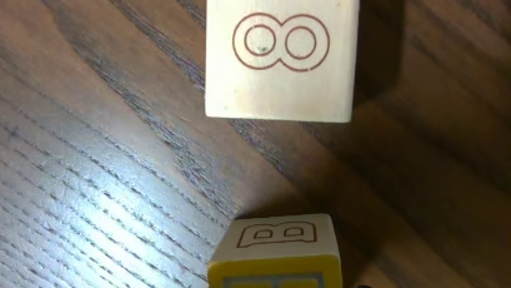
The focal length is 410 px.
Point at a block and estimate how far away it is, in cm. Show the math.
Position in the image: (282, 5)
Endpoints: (206, 39), (356, 42)
Apparent size = √((356 − 206)² + (42 − 39)²) = 150 px
Real size ≈ 2.9 cm
Depth = focal length × real size / apparent size = 410 × 2.9 / 150 = 7.9 cm
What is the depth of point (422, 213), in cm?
11.4
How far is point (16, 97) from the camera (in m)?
0.116
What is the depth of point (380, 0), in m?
0.104
